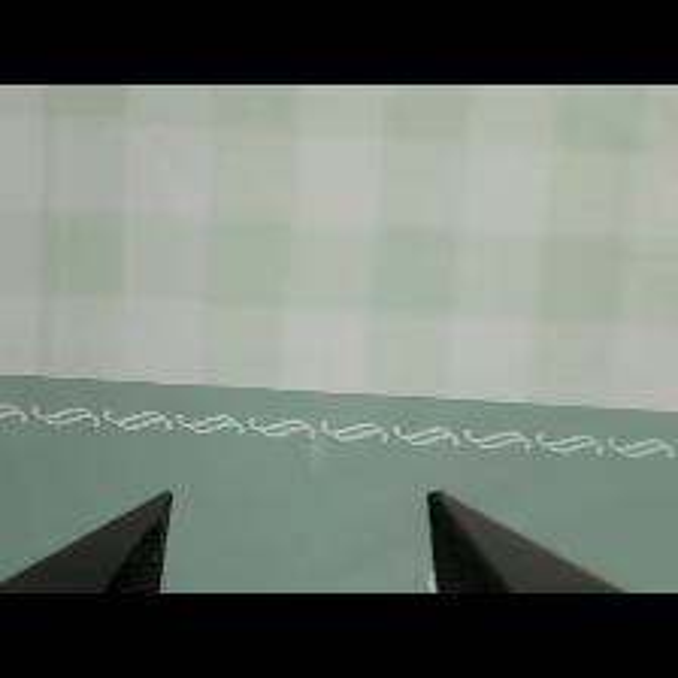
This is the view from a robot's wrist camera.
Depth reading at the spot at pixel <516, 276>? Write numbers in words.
Three hundred forty-two millimetres
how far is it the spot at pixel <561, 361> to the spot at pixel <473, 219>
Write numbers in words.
Eighty-four millimetres
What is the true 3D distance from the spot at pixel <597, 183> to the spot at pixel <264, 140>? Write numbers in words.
One hundred sixty-two millimetres
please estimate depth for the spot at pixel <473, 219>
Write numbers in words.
Three hundred thirty-nine millimetres
